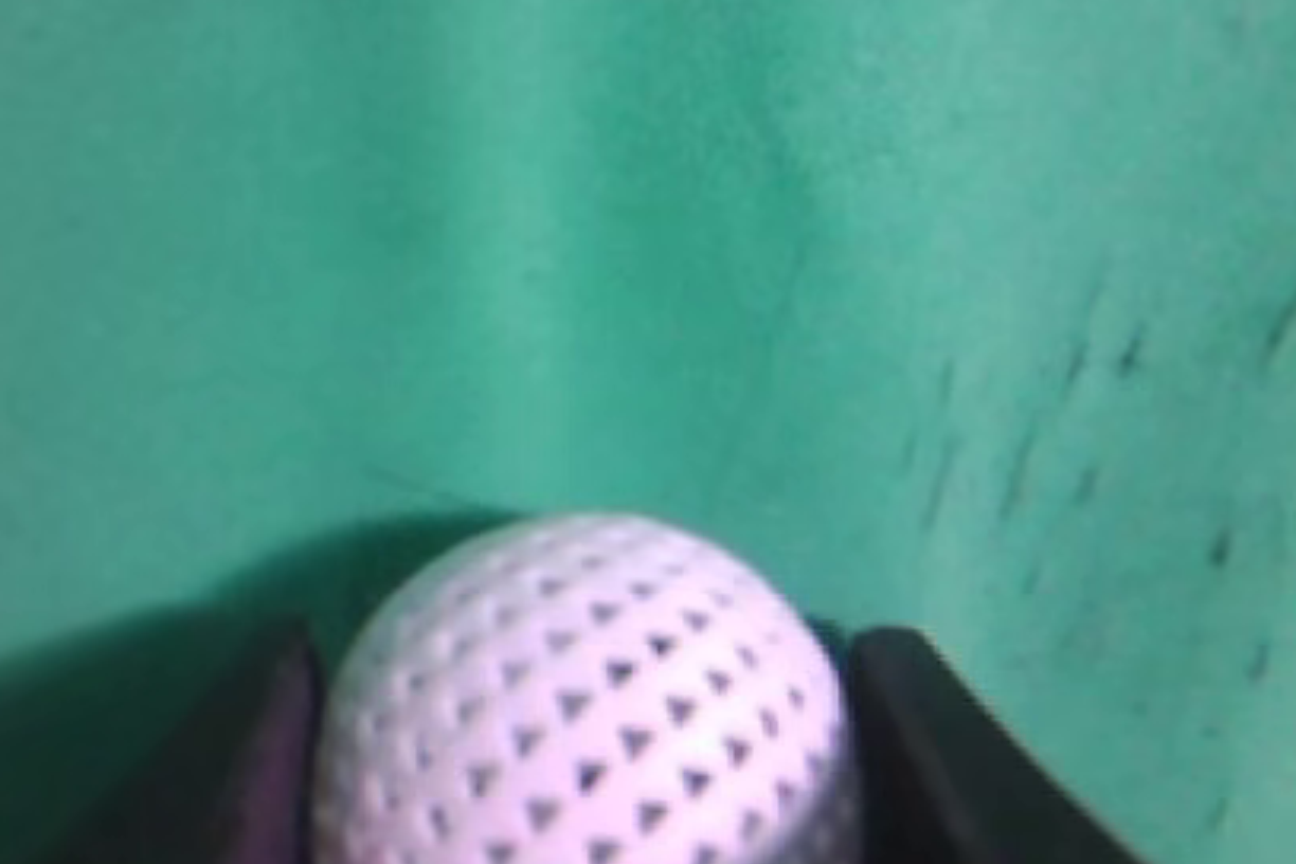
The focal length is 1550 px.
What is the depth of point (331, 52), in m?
0.130
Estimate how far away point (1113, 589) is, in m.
0.133
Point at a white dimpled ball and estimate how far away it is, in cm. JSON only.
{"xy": [586, 786], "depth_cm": 9.9}
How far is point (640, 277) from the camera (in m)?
0.131
